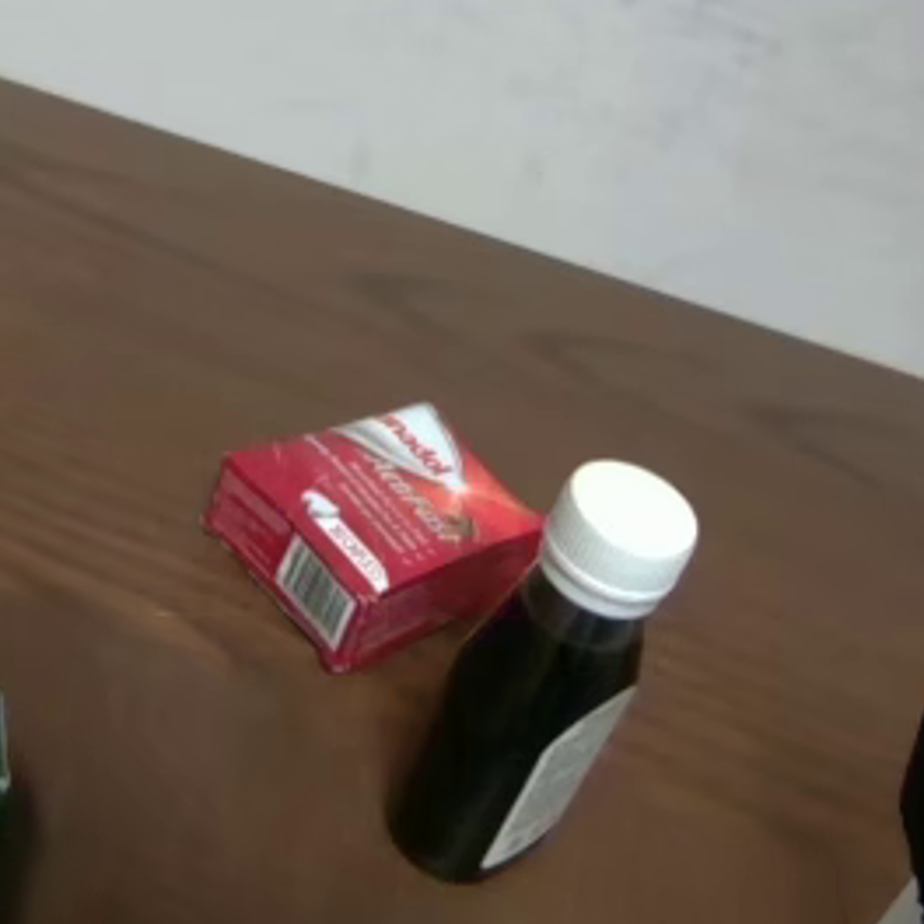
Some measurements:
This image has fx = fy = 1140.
- What width must the gripper clear to close on the bottle at (x=537, y=691)? Measure in cm.
- 3.8 centimetres
- Give the depth of the bottle at (x=537, y=691) relative to the camera. Measure in cm.
- 25.6 centimetres
- Which of the white cap at (x=624, y=526) and the red box at (x=369, y=523) is at the greater distance from the camera?
- the red box
- Determine the physical width of the white cap at (x=624, y=526). Measure in cm.
- 3.0 centimetres
- Based on this photo, what's the distance between the white cap at (x=624, y=526) and the red box at (x=369, y=523)? Measure in cm.
- 10.7 centimetres
